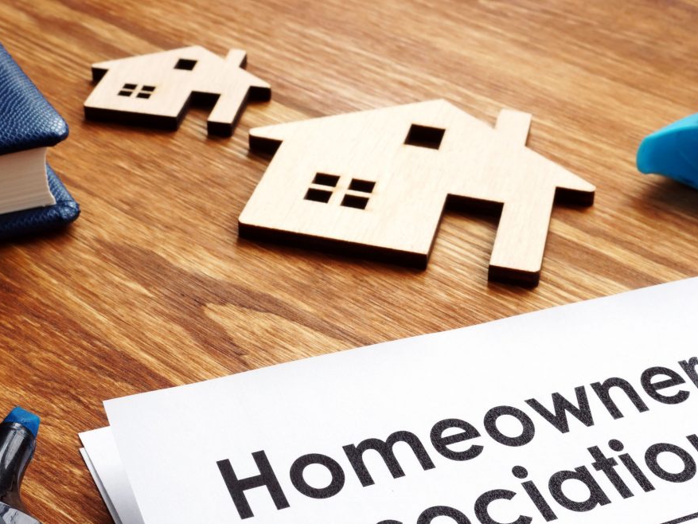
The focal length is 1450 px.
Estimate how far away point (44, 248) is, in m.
0.309
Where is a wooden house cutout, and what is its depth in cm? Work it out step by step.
Location: (407, 182)
Edge pixels: (261, 180), (594, 191)
Span in the image = √((594 − 261)² + (191 − 180)²) = 333 px
Physical span ≈ 7.4 cm
Depth = focal length × physical span ÷ span in the image = 1450 × 7.4 ÷ 333 = 32.2 cm
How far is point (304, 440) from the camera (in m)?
0.270
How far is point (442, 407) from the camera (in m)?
0.276
